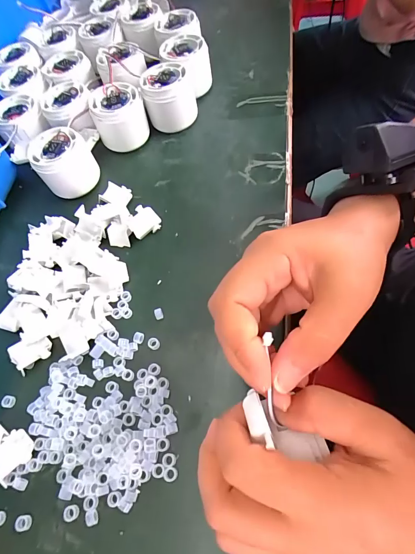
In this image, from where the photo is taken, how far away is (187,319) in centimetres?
28.7

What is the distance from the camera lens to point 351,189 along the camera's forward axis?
233 millimetres

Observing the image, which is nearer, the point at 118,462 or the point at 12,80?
the point at 118,462

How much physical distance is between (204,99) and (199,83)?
1.8 cm

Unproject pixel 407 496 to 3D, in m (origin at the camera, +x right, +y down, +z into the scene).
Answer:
(0.088, 0.097, 0.147)

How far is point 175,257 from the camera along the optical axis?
1.029 ft

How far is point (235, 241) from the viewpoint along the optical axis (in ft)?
1.012

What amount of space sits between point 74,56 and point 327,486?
0.497m

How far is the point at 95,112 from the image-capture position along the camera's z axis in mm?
349

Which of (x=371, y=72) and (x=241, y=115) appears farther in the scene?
(x=371, y=72)

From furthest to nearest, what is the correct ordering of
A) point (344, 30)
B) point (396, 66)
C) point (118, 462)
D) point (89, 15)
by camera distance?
point (344, 30)
point (396, 66)
point (89, 15)
point (118, 462)

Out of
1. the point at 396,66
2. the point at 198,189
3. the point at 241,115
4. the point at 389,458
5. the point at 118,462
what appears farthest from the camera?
the point at 396,66

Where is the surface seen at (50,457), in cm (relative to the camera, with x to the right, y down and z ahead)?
(-11.5, 13.2, 24.4)

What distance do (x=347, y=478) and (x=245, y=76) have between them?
444 millimetres

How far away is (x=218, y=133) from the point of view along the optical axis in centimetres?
38.2

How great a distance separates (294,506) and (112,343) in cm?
18.2

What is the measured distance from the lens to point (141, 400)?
0.823 feet

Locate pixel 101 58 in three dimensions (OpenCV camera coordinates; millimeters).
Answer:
(-123, -254, 388)

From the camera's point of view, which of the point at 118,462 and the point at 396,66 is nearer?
the point at 118,462

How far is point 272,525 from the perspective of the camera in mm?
151

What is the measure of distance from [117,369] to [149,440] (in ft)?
0.199

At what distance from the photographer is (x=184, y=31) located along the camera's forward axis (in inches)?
15.73

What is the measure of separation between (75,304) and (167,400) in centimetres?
11.9
